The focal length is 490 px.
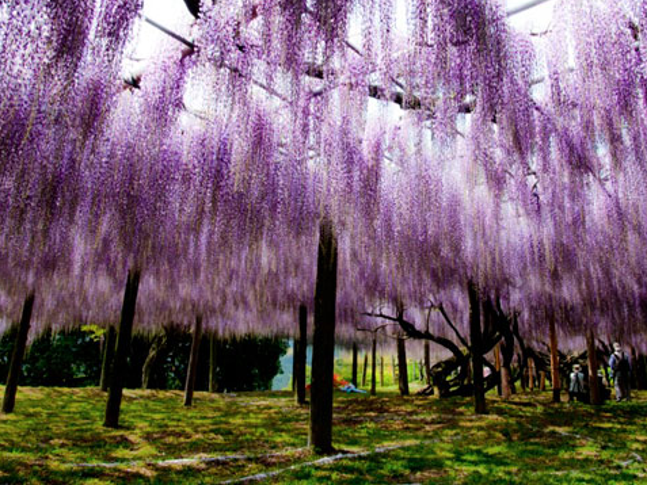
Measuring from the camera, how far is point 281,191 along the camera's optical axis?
8693mm

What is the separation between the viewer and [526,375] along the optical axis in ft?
83.8

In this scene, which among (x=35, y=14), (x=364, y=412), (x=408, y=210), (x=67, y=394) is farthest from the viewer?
(x=67, y=394)

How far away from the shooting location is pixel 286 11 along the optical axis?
441 cm

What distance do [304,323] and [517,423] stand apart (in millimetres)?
5993

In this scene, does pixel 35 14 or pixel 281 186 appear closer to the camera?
pixel 35 14

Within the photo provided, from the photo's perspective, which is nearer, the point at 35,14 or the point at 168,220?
the point at 35,14

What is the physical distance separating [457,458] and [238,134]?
5.98 m

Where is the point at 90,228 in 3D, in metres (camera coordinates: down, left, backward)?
(-0.30, 4.22, -9.69)

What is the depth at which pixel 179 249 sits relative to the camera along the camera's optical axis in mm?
10474

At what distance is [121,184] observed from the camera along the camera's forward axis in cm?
862

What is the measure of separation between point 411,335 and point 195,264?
737cm

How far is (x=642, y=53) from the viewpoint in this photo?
5.72 metres

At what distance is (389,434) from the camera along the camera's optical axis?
965 cm

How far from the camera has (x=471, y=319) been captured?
11.5 metres

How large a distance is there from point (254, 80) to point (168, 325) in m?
16.4

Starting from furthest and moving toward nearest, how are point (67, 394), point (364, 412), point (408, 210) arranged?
point (67, 394), point (364, 412), point (408, 210)

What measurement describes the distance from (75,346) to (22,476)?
20896mm

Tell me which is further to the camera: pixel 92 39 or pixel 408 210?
pixel 408 210

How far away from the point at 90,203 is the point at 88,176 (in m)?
0.73

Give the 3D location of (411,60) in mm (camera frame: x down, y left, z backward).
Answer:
(-2311, -1130, -5967)

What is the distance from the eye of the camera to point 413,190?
972cm

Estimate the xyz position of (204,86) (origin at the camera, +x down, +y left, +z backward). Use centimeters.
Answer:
(-213, 157, -679)
